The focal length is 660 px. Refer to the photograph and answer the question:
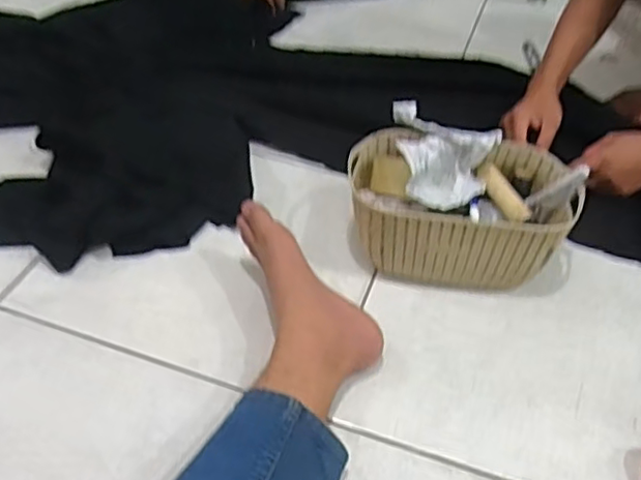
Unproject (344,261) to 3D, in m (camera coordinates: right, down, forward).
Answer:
(0.030, 0.027, 0.831)

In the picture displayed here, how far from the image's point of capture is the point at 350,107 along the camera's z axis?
1.06m

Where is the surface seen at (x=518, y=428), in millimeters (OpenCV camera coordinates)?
(203, 194, 675)

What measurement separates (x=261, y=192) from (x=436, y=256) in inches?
10.25

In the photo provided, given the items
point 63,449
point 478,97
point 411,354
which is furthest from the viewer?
point 478,97

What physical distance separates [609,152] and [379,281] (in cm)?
37.7

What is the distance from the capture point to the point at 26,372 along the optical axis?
0.69 metres

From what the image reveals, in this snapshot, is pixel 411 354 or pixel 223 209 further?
pixel 223 209

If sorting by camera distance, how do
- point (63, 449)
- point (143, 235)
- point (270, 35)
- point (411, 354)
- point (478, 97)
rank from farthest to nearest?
point (270, 35) > point (478, 97) > point (143, 235) > point (411, 354) > point (63, 449)

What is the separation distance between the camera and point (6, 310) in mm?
742

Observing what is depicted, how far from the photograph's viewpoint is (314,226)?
2.856 feet

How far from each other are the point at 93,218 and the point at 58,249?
5.6 centimetres

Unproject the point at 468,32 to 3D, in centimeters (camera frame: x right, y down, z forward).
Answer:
(29.4, -41.2, 130.3)

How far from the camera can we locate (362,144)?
33.30 inches

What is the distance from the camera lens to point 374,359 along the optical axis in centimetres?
70.0

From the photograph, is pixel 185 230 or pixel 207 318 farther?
pixel 185 230

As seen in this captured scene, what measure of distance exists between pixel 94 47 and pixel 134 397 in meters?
0.67

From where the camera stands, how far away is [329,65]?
3.863 feet

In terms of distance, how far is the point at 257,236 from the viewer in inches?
29.23

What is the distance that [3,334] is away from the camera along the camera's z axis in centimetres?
72.1

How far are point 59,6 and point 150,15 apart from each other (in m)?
0.17

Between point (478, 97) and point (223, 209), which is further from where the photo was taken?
point (478, 97)

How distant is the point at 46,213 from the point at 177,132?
199 millimetres
